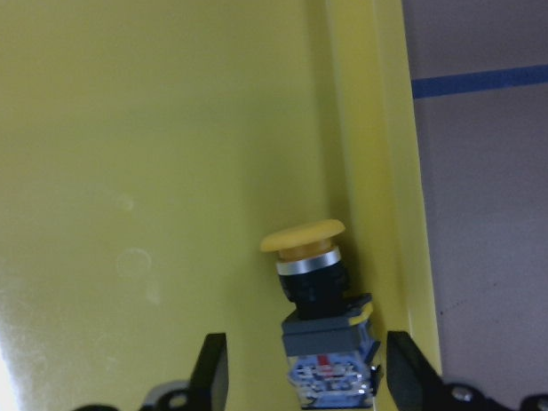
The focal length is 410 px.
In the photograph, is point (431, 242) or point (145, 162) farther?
point (431, 242)

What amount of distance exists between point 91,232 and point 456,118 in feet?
0.62

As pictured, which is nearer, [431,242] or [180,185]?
[180,185]

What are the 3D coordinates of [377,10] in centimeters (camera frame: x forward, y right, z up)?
(17.7, 4.5, 8.4)

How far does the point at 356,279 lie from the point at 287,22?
12.9 centimetres

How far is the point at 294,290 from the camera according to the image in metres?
0.18

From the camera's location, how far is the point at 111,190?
189 millimetres

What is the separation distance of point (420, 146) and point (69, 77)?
6.72 inches

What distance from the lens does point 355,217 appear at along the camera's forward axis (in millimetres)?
204

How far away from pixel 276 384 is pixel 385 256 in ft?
0.27

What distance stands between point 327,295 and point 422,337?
4.8cm

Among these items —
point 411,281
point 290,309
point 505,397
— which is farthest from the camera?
point 505,397

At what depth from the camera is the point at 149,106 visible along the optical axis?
19.0cm

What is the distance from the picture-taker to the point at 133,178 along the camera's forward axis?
0.624 feet

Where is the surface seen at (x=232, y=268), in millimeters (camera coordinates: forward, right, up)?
(198, -20, -30)

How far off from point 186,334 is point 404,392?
0.346ft

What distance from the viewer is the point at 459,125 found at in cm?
21.4

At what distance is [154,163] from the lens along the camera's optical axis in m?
0.19

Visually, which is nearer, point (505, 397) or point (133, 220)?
point (133, 220)

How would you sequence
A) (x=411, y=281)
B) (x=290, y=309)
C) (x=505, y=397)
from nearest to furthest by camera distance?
(x=411, y=281) → (x=290, y=309) → (x=505, y=397)

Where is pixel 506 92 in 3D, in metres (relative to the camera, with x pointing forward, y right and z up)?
(0.218, 0.123, 0.060)

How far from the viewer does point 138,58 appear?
0.19m

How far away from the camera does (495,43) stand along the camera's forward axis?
0.22 metres
